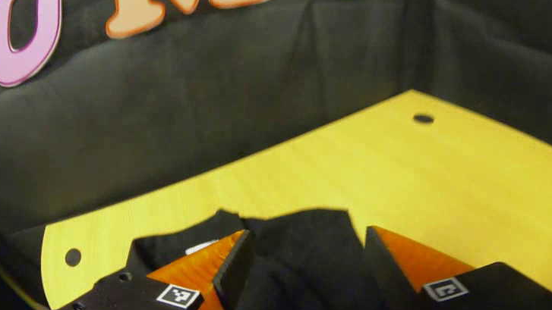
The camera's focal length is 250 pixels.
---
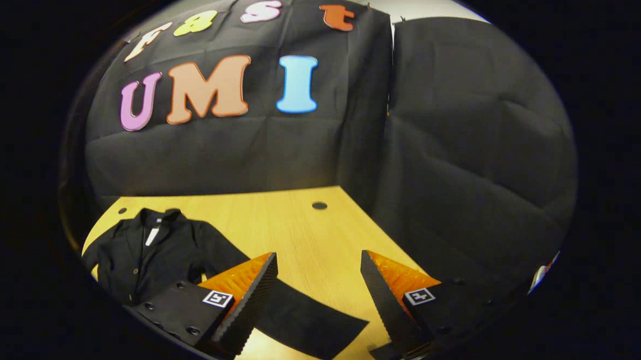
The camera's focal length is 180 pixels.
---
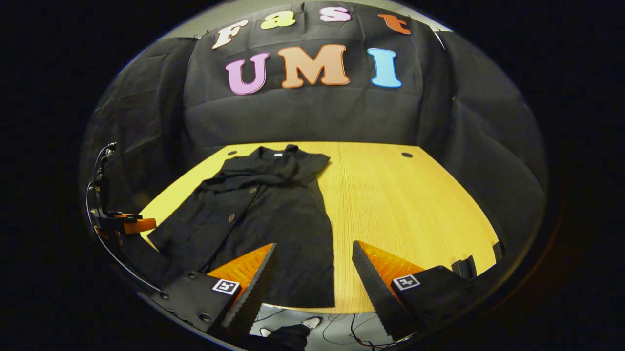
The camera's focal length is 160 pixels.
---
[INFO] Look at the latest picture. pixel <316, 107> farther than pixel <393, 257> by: 0.617 meters
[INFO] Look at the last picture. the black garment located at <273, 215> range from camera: 0.301 meters
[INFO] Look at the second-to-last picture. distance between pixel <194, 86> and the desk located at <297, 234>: 0.741 meters
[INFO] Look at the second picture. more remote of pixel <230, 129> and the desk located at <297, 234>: Pixel <230, 129>
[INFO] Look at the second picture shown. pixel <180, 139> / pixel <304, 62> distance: 0.622 meters
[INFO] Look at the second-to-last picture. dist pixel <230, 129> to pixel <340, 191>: 0.523 meters
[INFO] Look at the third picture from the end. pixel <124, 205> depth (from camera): 0.424 meters
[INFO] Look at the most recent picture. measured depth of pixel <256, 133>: 0.842 meters
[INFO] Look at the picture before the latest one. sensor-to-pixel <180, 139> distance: 0.538 meters
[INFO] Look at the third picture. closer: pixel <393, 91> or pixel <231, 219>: Pixel <231, 219>
